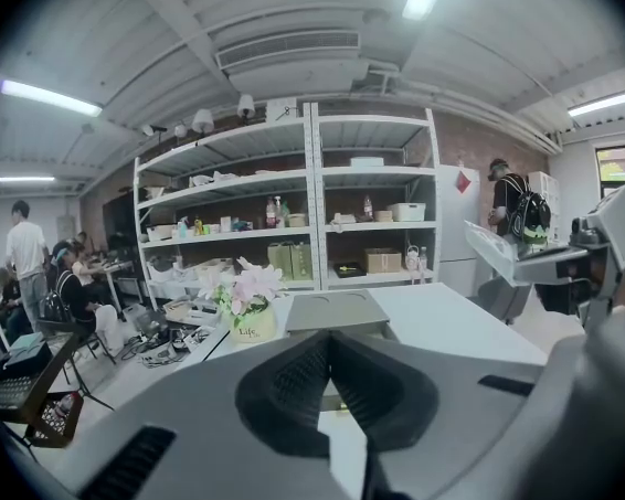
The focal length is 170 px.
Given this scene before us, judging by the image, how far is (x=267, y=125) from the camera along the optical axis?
3.621 ft

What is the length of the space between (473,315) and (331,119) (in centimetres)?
142.0

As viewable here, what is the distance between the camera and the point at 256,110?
5.497 ft

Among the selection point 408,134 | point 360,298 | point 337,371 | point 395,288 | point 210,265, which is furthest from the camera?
point 210,265

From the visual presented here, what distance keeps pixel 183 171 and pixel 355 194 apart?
2.135 meters

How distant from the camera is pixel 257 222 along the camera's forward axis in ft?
4.233

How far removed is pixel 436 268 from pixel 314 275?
1031mm

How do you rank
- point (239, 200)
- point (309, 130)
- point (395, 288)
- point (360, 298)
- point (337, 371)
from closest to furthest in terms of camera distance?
point (337, 371), point (360, 298), point (395, 288), point (309, 130), point (239, 200)

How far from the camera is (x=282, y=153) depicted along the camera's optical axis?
167.6cm

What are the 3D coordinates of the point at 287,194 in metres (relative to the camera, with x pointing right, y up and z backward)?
(-0.279, 0.613, -1.797)

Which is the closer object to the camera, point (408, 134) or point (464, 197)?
point (464, 197)

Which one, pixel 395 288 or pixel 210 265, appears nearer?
pixel 395 288

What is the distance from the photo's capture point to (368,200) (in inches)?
50.53

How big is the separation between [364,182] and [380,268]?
882 millimetres

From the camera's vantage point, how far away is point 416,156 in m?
1.608

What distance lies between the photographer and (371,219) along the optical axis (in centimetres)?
126.5

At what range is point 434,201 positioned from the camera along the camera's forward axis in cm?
112.5

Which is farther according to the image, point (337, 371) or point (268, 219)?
point (268, 219)

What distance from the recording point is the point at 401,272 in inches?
49.97

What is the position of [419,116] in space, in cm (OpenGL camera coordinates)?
(129.8, 168.9, -151.1)

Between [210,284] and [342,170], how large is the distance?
1.111 m

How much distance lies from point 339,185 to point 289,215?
2.499 ft

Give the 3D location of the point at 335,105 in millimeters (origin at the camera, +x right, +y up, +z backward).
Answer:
(239, 1714, -1595)
